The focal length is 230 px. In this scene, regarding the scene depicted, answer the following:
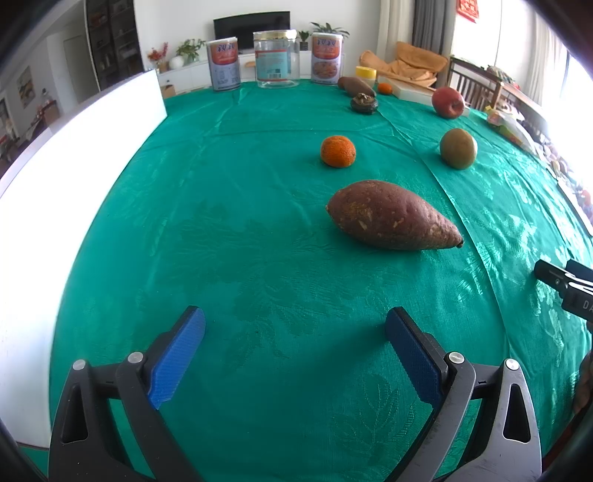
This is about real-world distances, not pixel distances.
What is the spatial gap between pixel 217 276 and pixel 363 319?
87 mm

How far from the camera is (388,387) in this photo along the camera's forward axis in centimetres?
9.0

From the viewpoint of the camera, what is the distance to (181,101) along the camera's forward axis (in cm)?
37.0

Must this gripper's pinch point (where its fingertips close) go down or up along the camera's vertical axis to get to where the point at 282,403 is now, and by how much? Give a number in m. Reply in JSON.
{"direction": "down", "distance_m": 0.039}

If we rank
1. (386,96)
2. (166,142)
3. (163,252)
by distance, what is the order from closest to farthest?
1. (163,252)
2. (166,142)
3. (386,96)

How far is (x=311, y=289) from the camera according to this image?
4.92 inches

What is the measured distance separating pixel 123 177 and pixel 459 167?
38.7 cm

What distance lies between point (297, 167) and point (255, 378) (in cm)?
16.7

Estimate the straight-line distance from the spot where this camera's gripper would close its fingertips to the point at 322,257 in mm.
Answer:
34

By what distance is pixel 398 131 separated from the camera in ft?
0.834

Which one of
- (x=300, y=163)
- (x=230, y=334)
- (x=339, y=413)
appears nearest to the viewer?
(x=339, y=413)

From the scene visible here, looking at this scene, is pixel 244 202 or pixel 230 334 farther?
pixel 244 202

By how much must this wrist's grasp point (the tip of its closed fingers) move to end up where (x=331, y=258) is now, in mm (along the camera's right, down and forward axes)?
(23, -27, 7)

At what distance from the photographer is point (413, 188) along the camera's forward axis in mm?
181

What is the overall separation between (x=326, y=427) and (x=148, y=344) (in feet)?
0.342

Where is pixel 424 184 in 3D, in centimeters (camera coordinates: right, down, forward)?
(12.4, -5.8, 18.6)

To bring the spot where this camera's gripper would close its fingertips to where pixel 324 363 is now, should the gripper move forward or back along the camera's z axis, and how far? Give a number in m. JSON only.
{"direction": "back", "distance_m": 0.030}

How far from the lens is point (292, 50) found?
31.9cm

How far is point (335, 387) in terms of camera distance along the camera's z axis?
0.304 ft

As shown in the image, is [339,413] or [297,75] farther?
[297,75]

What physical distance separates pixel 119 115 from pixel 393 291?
335 millimetres

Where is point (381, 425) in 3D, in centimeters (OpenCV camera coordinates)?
(4.2, 8.6, 7.8)

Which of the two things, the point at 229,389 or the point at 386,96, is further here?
the point at 386,96

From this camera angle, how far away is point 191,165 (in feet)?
0.670

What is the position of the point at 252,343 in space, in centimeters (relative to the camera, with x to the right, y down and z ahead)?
(-2.1, 4.9, 10.7)

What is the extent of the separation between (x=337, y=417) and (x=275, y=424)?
0.029 meters

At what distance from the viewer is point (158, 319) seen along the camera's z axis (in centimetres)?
11.2
